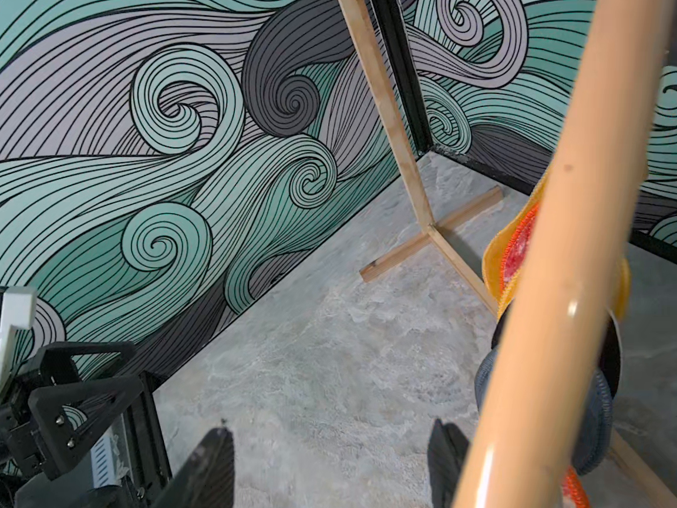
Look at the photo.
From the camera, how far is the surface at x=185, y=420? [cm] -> 66.5 centimetres from the camera.
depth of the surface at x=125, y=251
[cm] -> Close to 65.5 centimetres.
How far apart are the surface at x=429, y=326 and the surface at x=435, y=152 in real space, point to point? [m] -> Estimated: 0.391 metres.
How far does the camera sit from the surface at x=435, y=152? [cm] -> Its depth is about 84.2 centimetres.
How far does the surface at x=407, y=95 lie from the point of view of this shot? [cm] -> Maybe 78.1 centimetres.
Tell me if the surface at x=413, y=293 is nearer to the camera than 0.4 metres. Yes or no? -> No
